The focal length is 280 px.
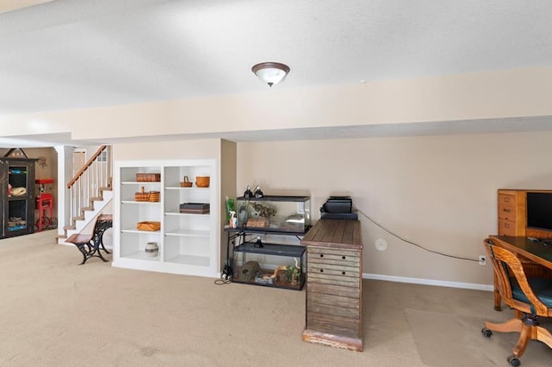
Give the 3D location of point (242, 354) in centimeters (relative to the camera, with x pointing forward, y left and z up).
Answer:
(223, 27, -135)

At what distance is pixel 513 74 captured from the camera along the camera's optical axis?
2412 mm

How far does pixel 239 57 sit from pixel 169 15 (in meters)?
0.65

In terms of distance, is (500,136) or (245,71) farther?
(500,136)

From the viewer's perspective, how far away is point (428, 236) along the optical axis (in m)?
3.69

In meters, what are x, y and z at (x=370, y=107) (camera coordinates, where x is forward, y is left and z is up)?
(2.75, -0.91, 0.74)

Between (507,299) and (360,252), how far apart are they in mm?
1285

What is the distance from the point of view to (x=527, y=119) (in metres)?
2.55

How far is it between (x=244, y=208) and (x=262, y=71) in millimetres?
2121

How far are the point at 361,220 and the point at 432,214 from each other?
88 centimetres

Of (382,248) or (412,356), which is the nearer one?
(412,356)

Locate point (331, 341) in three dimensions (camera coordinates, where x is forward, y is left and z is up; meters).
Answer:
(2.33, -0.45, -1.30)

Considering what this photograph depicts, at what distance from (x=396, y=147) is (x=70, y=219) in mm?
6577

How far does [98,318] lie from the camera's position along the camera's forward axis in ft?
9.01

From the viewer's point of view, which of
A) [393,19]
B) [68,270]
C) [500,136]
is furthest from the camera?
[68,270]

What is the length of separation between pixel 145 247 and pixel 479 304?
4.69 metres

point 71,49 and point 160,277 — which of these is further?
point 160,277

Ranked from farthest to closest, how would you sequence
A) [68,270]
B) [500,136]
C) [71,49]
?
[68,270] > [500,136] > [71,49]

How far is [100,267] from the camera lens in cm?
427

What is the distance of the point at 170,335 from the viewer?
2.48 meters

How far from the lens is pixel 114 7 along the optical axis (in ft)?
4.35

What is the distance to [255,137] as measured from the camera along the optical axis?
3.70m

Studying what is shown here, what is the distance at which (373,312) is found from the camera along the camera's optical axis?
9.58 ft
